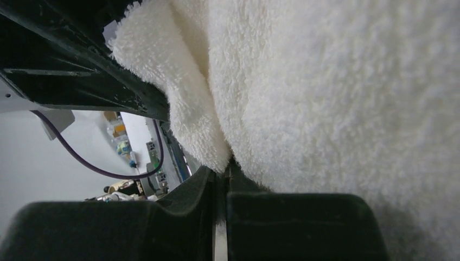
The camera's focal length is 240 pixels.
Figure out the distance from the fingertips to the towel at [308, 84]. 98 mm
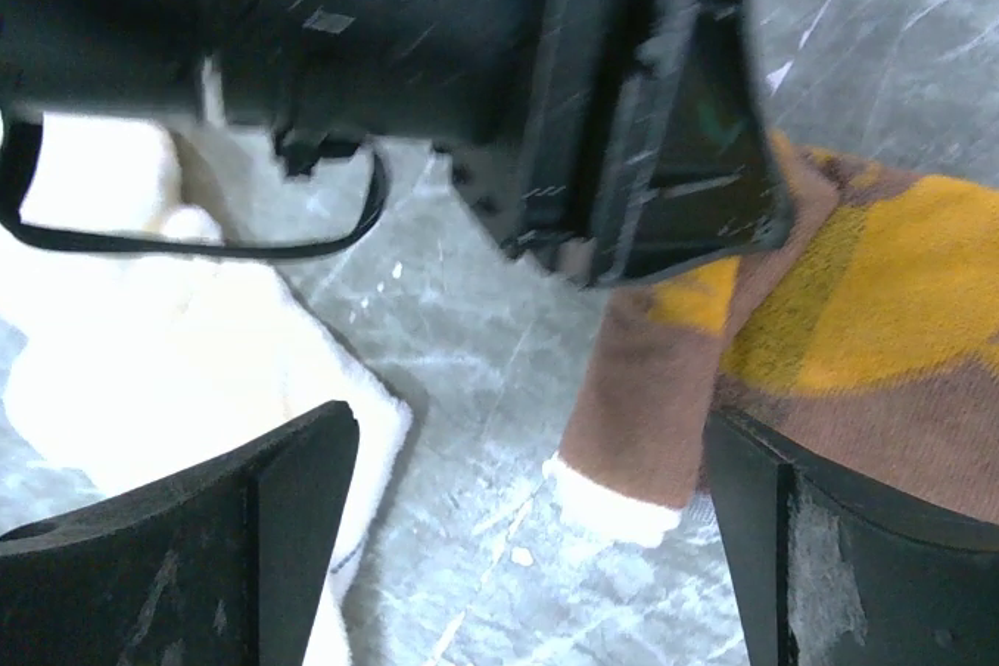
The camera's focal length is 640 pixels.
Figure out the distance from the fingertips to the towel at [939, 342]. 122 mm
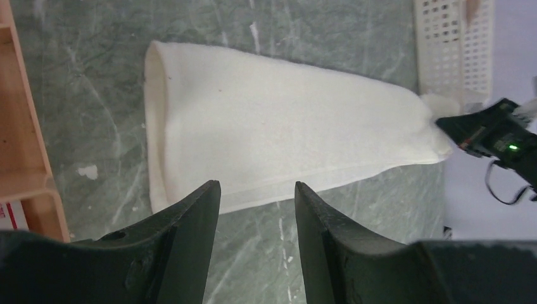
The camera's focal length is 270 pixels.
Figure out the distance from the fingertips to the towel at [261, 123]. 167 mm
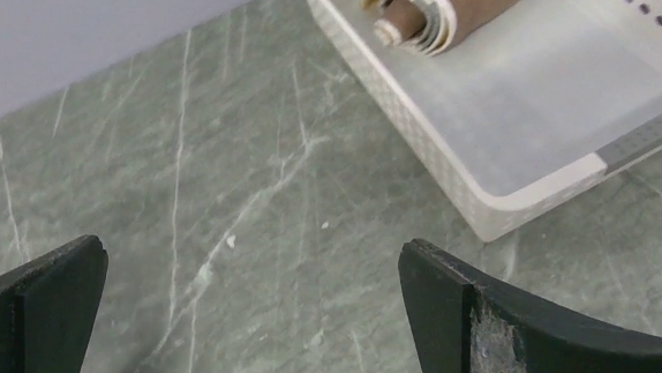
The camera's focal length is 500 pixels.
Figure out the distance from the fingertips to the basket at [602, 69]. 352 mm
